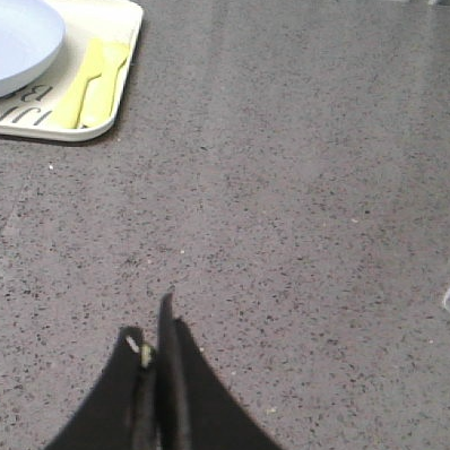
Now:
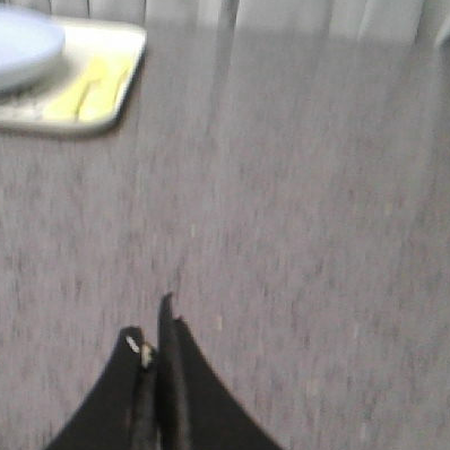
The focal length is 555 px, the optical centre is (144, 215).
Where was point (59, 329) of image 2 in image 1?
[73, 352]
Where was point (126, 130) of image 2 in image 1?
[124, 132]
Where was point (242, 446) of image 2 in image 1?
on the gripper
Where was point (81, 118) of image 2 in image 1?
[83, 122]
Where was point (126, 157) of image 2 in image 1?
[124, 166]
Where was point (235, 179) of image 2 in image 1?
[223, 187]
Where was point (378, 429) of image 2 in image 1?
[323, 436]
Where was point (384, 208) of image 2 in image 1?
[354, 216]
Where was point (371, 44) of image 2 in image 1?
[365, 7]
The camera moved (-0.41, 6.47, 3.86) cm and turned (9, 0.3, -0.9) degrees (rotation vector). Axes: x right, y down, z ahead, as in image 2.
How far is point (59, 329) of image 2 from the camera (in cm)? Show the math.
Same point in image 1: (73, 352)
Lens distortion: small
Without the rotation = (73, 352) rotated by (-9, -0.3, 0.9) degrees = (63, 448)
Shift in y = 448 - 329 = 119 px
Pixels from centre = 448 - 215 = 233 px
Depth = (focal length * move down - pixels from centre * move ahead) / shift = (555 * 6.47 - 233 * 3.86) / 119 = (3590.85 - 899.38) / 119 = 2691.47 / 119 = 22.6 cm
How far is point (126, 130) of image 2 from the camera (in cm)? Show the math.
Same point in image 1: (124, 132)
Lens distortion: small
Without the rotation = (124, 132) rotated by (-9, -0.3, 0.9) degrees = (122, 219)
Shift in y = 219 - 130 = 89 px
Pixels from centre = 219 - 215 = 4 px
Depth = (focal length * move down - pixels from centre * move ahead) / shift = (555 * 6.47 - 4 * 3.86) / 89 = (3590.85 - 15.44) / 89 = 3575.41 / 89 = 40.2 cm
